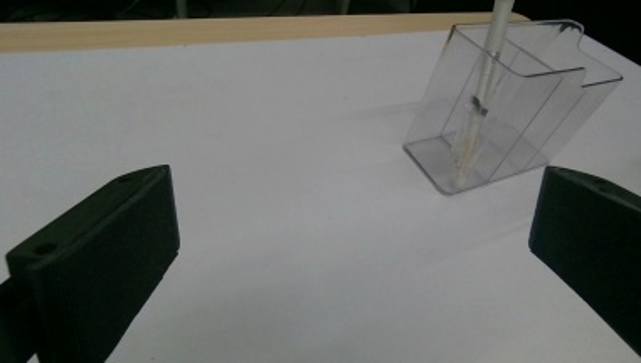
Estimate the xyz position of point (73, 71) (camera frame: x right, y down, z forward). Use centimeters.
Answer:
(-20.1, -8.9, 29.8)

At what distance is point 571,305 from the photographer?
0.219m

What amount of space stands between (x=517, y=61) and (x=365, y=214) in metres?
0.173

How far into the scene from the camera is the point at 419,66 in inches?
15.58

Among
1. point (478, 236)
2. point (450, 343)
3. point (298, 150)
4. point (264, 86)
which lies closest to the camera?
point (450, 343)

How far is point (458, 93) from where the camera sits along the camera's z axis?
0.231m

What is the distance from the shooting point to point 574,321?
0.695 ft

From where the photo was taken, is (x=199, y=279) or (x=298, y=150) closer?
(x=199, y=279)

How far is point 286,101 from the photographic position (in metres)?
0.314

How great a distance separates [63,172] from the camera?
0.228m

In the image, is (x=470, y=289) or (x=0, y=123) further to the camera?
(x=0, y=123)

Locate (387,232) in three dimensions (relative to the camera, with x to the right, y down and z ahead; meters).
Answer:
(0.043, 0.033, 0.234)

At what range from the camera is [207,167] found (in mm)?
250

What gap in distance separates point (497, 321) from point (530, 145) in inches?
5.24

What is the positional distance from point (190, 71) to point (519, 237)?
29.6cm

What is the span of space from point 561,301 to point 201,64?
0.333 m

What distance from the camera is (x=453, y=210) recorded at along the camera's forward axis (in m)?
0.256
